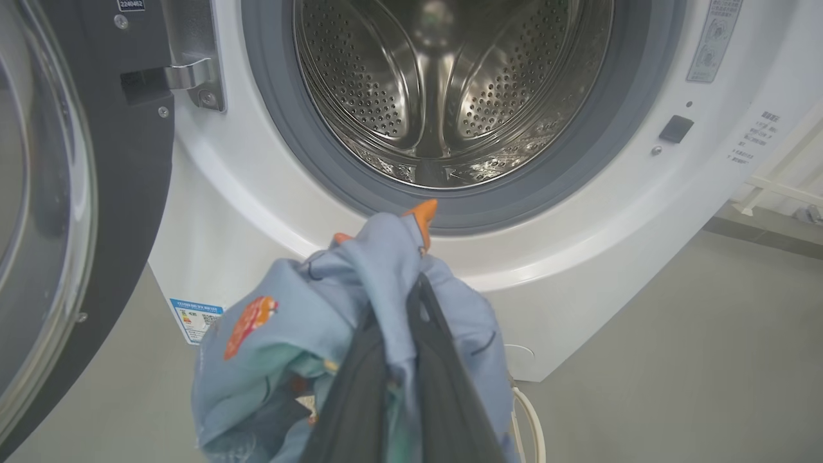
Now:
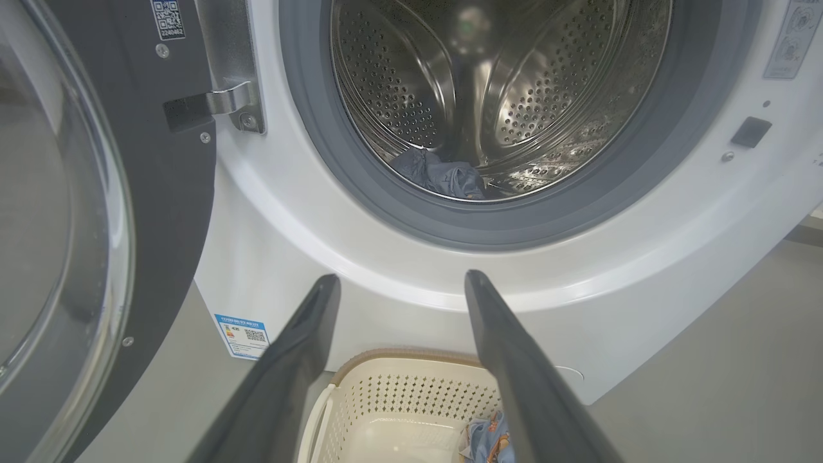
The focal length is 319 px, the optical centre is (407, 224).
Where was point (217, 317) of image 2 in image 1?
[173, 302]
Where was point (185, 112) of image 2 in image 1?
[142, 85]
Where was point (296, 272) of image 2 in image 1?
[255, 253]
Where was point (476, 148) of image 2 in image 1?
[439, 140]
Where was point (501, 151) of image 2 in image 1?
[463, 143]
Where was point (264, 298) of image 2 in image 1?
[223, 281]
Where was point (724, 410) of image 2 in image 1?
[657, 384]
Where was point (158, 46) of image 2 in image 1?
[117, 17]
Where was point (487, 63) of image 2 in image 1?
[450, 56]
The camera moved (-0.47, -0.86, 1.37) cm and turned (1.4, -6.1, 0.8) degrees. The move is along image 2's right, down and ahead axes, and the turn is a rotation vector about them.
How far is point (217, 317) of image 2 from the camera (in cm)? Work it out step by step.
Same point in image 1: (173, 302)
Lens distortion: small
Without the rotation = (173, 302) rotated by (-1.4, 6.1, -0.8) degrees = (221, 308)
Shift in y = 308 − 317 = -9 px, too small to triangulate
Depth ≈ 40.4 cm
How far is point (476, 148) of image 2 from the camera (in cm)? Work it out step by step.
Same point in image 1: (439, 140)
Lens distortion: small
Without the rotation = (439, 140) rotated by (-1.4, 6.1, -0.8) degrees = (472, 146)
Shift in x = 472 − 476 = -4 px, too small to triangulate
Depth ≈ 57.4 cm
